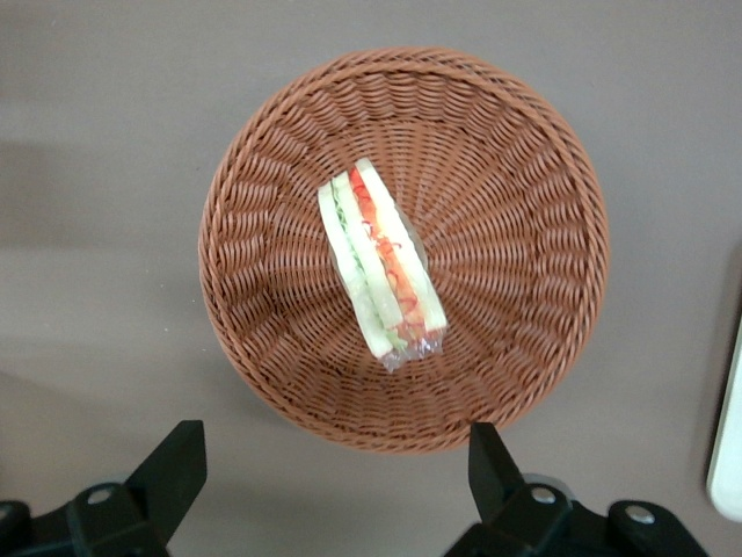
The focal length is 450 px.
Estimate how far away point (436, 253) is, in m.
0.355
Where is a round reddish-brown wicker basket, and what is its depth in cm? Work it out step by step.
Location: (490, 174)
Edges: (199, 250), (608, 250)
Apparent span = 608 − 199 = 409 px
Physical span ≈ 28.7 cm
Distance from the camera = focal length × physical span ÷ apparent span = 450 × 28.7 ÷ 409 = 31.6 cm
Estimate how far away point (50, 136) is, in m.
0.358
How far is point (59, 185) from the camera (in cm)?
36.5
